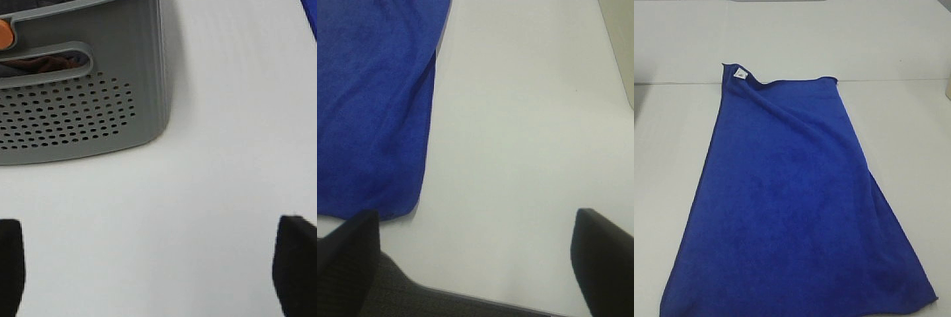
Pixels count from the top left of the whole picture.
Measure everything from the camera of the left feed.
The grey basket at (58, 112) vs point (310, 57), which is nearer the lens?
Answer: the grey basket at (58, 112)
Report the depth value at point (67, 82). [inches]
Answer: 14.3 inches
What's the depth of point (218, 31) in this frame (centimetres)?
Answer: 57.0 centimetres
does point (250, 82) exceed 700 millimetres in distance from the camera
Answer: no
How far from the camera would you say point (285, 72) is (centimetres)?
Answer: 51.0 centimetres
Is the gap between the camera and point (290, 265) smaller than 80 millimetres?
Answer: no
